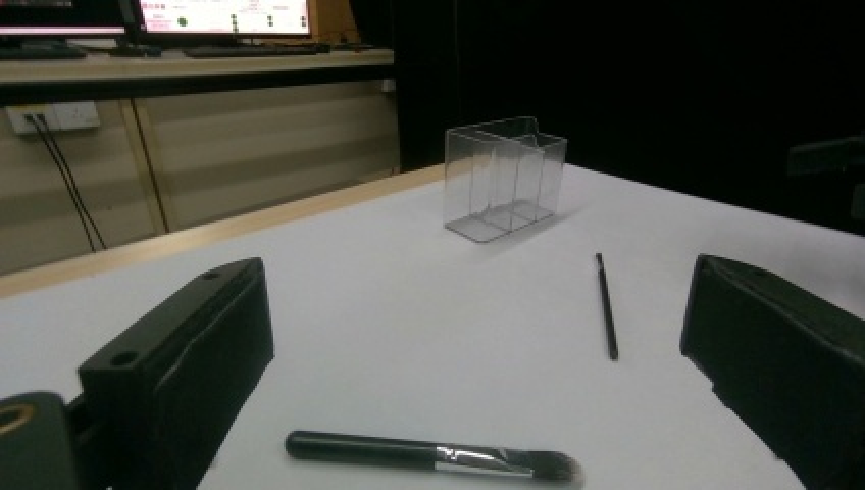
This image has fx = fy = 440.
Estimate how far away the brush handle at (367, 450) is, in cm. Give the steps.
Physical size: about 7.2 cm
Opposite edges: (286, 443), (434, 456)
Size in the image = sqrt((434 - 286)^2 + (456 - 443)^2) = 149 px
Depth = focal length * physical size / size in the image = 440 * 7.2 / 149 = 21.3 cm
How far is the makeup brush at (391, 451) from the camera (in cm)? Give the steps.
Physical size: about 14.5 cm
Opposite edges: (286, 443), (581, 468)
Size in the image = sqrt((581 - 286)^2 + (468 - 443)^2) = 296 px
Depth = focal length * physical size / size in the image = 440 * 14.5 / 296 = 21.6 cm
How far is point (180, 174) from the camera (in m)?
1.384
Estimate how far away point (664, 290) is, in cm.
36.7
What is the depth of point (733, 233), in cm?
47.0
